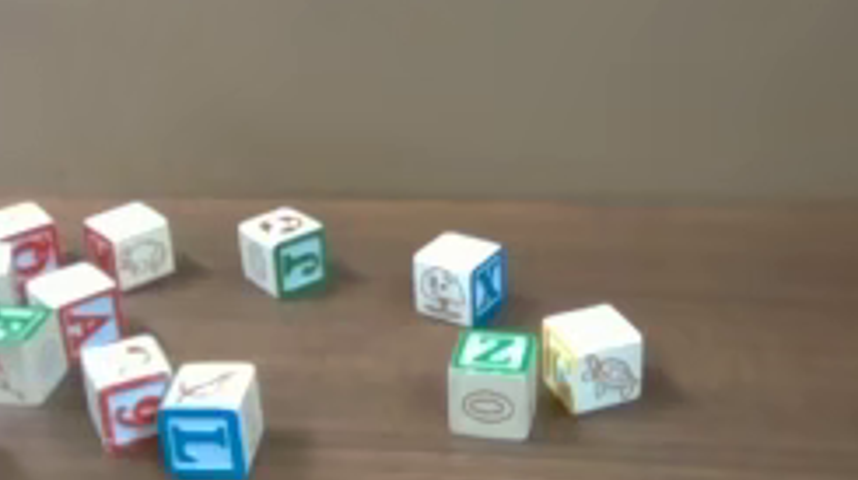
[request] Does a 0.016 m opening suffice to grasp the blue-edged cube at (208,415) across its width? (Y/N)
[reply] N
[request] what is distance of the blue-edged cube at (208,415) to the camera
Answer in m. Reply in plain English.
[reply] Roughly 0.410 m.
